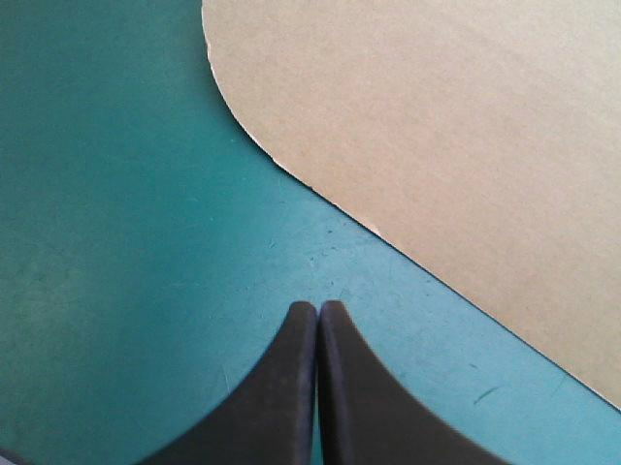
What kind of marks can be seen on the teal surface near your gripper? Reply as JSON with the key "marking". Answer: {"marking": "scuffs and scratches"}
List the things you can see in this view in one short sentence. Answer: I can see a flat tan sheet that looks like cardboard, a worn teal surface, and the dark jaws of my gripper.
How far does the camera sit from point (214, 371)? Answer: 0.203 meters
Find the depth of the point at (438, 126). Answer: 0.240 meters
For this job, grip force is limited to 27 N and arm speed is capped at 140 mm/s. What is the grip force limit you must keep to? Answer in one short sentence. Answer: The grip force limit is 27 N.
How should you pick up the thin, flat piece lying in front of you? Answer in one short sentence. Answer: Slide one jaw under its edge and pinch gently so that it doesn't bend or crease.
